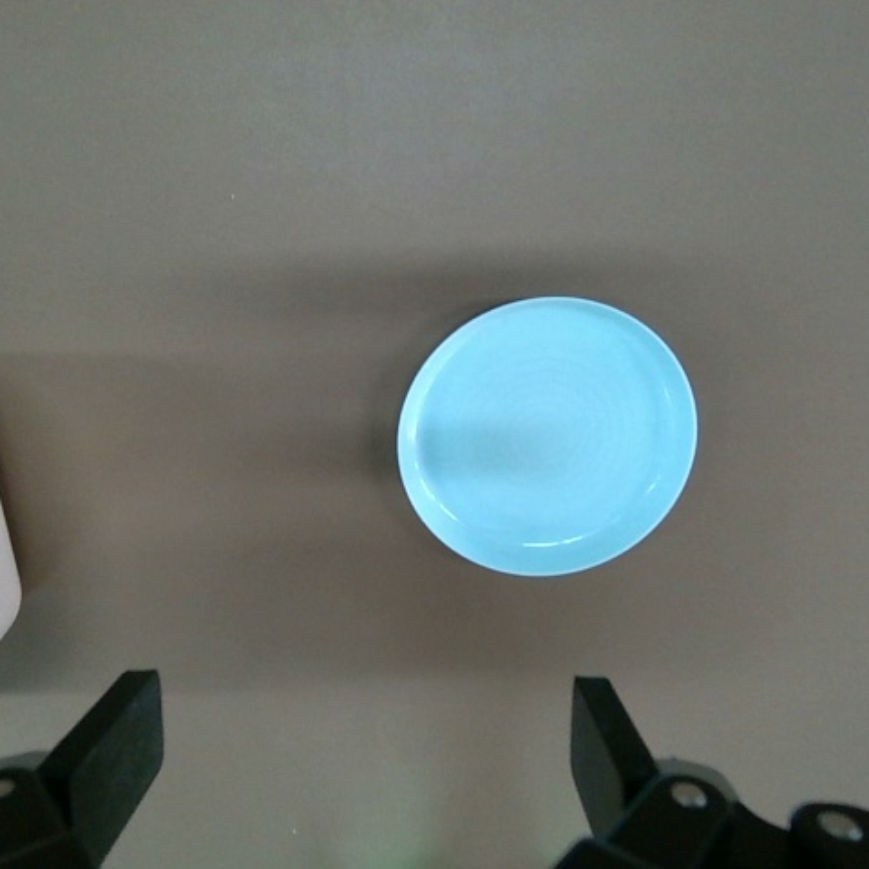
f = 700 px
Q1. The plate near [549, 417]: how wide?
a) 8 centimeters b) 39 centimeters c) 18 centimeters d) 4 centimeters
A1. c)

Q2. depth from camera for the plate near [549, 417]
a) 44 centimeters b) 21 centimeters
A2. a)

